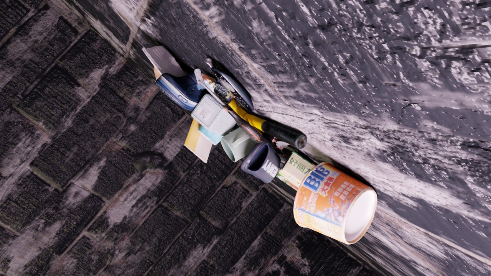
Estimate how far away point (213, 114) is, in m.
0.957
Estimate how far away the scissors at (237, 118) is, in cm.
90.0
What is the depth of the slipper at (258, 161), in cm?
103.1
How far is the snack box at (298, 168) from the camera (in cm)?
98.6
